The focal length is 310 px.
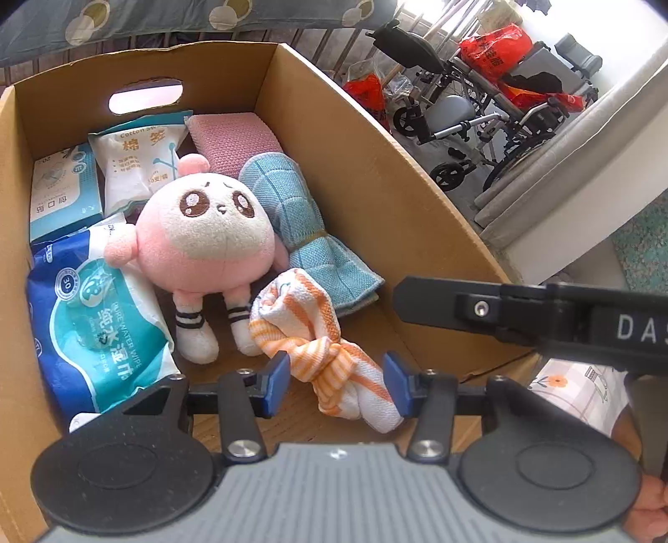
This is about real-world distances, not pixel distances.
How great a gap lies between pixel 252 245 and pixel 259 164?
0.080m

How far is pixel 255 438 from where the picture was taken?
0.064 meters

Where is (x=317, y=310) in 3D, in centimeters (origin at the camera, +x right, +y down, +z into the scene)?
(-1.1, 1.4, 16.7)

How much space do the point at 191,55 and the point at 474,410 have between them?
33.3 cm

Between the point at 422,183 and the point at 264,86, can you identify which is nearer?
the point at 422,183

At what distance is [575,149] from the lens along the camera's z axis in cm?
80.3

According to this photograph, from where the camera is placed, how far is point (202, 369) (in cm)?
17.3

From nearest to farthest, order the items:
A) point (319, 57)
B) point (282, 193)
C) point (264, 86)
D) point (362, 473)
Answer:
point (362, 473), point (282, 193), point (264, 86), point (319, 57)

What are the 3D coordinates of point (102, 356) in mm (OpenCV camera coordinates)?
(-121, 37, 124)

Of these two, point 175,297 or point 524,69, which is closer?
point 175,297

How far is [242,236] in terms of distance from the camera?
0.538ft

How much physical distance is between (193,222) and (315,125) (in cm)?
16.9

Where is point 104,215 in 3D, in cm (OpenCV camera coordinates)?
(-17.2, -5.1, 18.0)

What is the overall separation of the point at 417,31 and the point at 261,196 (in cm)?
165.8

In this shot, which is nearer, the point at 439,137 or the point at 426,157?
the point at 439,137

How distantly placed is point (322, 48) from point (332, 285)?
1.464 metres

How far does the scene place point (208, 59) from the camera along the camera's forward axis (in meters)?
0.222

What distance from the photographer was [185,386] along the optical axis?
3.46 inches

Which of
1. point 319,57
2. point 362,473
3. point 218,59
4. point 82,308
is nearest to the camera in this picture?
point 362,473

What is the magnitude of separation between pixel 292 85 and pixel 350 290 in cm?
21.6

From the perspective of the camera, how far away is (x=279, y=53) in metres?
0.254

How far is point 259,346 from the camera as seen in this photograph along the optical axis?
0.552ft

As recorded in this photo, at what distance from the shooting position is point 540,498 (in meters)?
0.038
